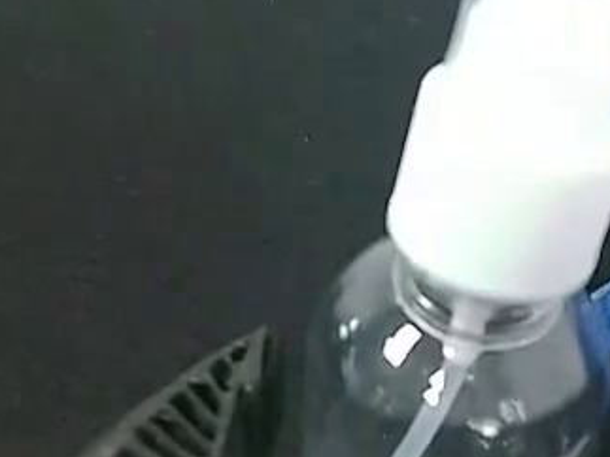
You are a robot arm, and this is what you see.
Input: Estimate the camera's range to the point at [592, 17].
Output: In this image, the depth of the point at [592, 17] is roughly 0.071 m.
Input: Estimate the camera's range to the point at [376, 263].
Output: In this image, the depth of the point at [376, 263] is roughly 0.106 m.
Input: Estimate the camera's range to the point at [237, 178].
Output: In this image, the depth of the point at [237, 178] is roughly 0.239 m.
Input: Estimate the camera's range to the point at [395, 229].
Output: In this image, the depth of the point at [395, 229] is roughly 0.090 m.
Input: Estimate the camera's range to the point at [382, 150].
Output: In this image, the depth of the point at [382, 150] is roughly 0.246 m.
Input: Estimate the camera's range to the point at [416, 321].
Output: In this image, the depth of the point at [416, 321] is roughly 0.097 m.
